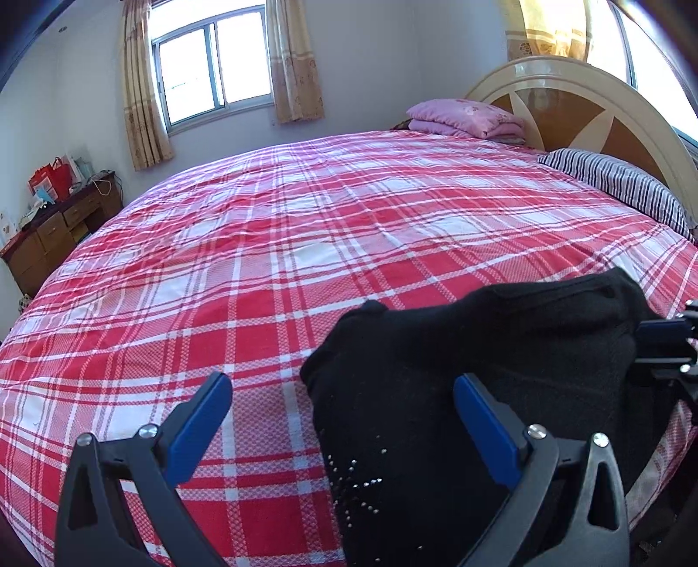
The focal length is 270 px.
Of the spot at column 314, row 221 and the spot at column 535, row 277, the one nearer the lens is the spot at column 535, row 277.
Relative to the camera, the spot at column 183, row 415 sits at a depth of 2.9 inches.
When the spot at column 426, row 99 and the spot at column 307, row 318 are compared by distance to the camera, the closer is the spot at column 307, row 318.
Looking through the camera, the spot at column 246, row 227 is about 13.2 inches away.
